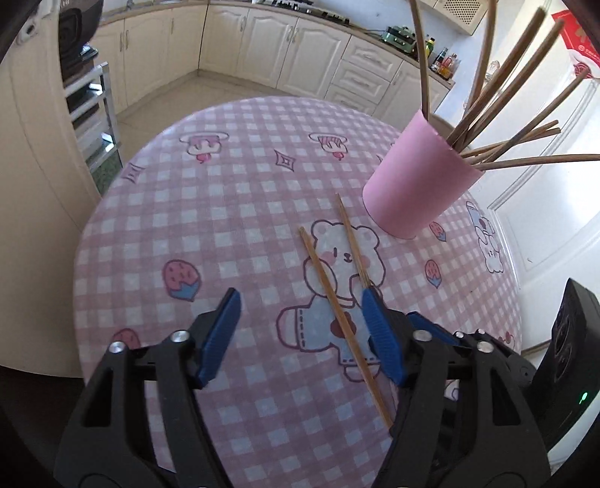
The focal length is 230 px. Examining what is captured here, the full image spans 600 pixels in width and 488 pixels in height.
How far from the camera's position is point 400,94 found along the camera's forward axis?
1384mm

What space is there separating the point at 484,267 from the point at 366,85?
1.649 metres

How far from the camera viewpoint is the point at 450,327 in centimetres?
18.1

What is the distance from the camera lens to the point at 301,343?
14.1 cm

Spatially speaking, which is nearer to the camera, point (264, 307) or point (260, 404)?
point (260, 404)

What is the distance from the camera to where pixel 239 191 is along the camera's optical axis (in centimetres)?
19.2

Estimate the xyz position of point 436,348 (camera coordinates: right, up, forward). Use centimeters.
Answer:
(4.9, -4.3, 6.6)

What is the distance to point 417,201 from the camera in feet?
0.591

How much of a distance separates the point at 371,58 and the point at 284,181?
5.389ft

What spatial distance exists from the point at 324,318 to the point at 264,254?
0.064 metres

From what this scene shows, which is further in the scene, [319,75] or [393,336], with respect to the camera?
[319,75]

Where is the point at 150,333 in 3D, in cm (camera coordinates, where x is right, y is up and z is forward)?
(-9.5, -6.4, 11.2)

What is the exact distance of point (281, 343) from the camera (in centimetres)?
13.7

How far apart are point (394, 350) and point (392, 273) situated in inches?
5.11

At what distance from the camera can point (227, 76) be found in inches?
63.52

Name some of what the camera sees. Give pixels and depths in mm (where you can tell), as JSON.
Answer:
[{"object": "white door", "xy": [544, 210]}, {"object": "metal rack", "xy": [94, 113]}, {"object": "pink cup", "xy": [416, 184], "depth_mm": 171}, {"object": "pink checked tablecloth", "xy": [233, 210], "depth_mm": 180}]

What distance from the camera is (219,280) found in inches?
5.79

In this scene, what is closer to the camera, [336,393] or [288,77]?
[336,393]
